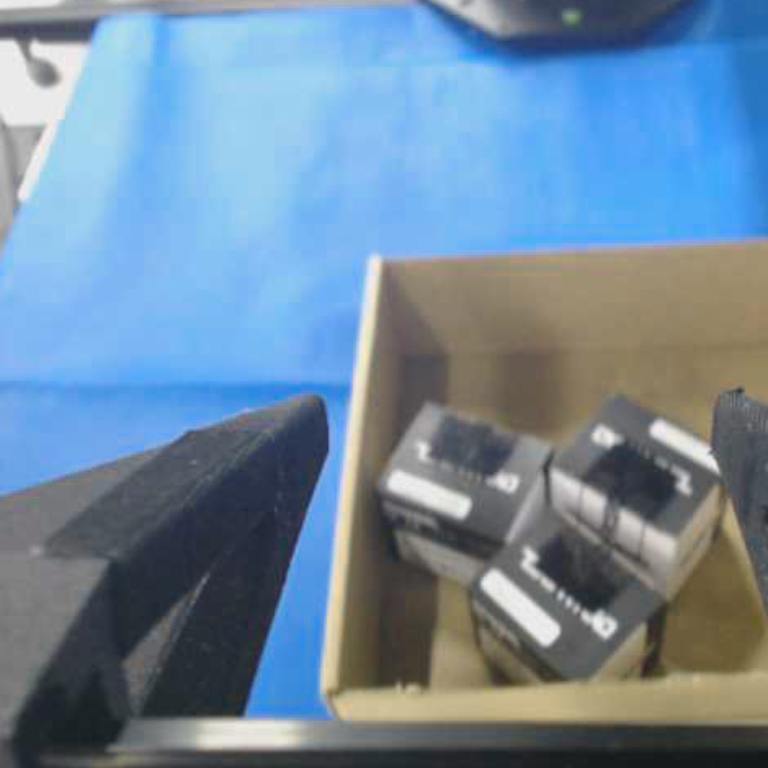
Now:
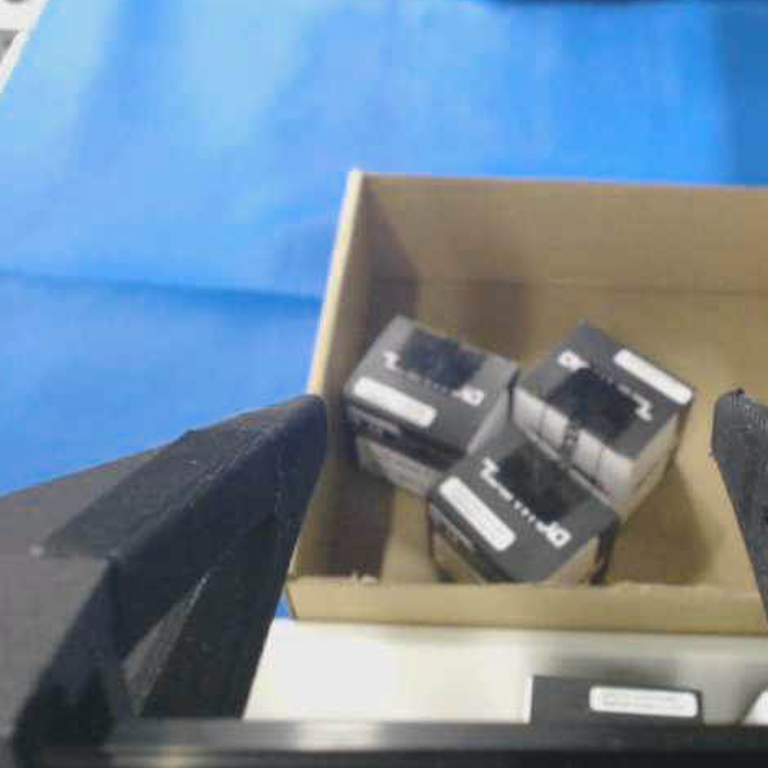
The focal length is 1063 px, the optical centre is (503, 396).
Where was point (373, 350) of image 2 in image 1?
[404, 441]
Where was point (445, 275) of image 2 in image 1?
[474, 350]
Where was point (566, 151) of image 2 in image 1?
[587, 210]
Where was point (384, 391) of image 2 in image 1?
[419, 484]
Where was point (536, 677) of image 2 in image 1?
out of view
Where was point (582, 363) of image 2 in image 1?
[617, 438]
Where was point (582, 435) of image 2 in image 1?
[622, 514]
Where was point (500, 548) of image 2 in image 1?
[546, 643]
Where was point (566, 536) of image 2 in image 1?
[612, 625]
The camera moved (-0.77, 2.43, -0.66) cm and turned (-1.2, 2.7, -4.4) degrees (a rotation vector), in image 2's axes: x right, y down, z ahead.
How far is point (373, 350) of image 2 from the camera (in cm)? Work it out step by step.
Match in image 1: (404, 441)
Lens distortion: small
Corrected for the turn = (404, 441) rotated by (1.2, -2.7, 4.4) degrees = (351, 409)
Shift in y = 409 - 350 = 59 px
Pixels from centre = 409 - 396 = 13 px
Depth = (focal length * move down - pixels from centre * move ahead) / shift = (1063 * 2.43 - 13 * (-0.66)) / 59 = (2583.09 - (-8.58)) / 59 = 2591.67 / 59 = 43.9 cm
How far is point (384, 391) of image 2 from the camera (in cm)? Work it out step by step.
Match in image 1: (419, 484)
Lens distortion: small
Corrected for the turn = (419, 484) rotated by (1.2, -2.7, 4.4) degrees = (363, 453)
Shift in y = 453 - 391 = 62 px
Pixels from centre = 453 - 396 = 57 px
Depth = (focal length * move down - pixels from centre * move ahead) / shift = (1063 * 2.43 - 57 * (-0.66)) / 62 = (2583.09 - (-37.62)) / 62 = 2620.71 / 62 = 42.3 cm
